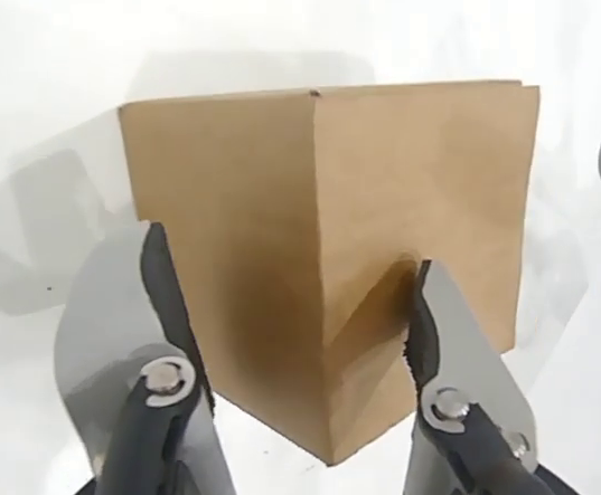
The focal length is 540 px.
What is the range offset of pixel 17,456 behind pixel 193,424 (m)?
Answer: 0.067 m.
What is the range offset of pixel 581,234 behind pixel 56,154 (m)?
Answer: 0.238 m.
Find how much deeper pixel 80,222 is than pixel 257,353 in this image. Give it in m.
Answer: 0.021 m.
How much distance separates the camera from pixel 34,217 (m)?
Answer: 0.147 m.
Calculate the distance from pixel 34,217 to pixel 56,154. Give it in m.
Answer: 0.018 m.
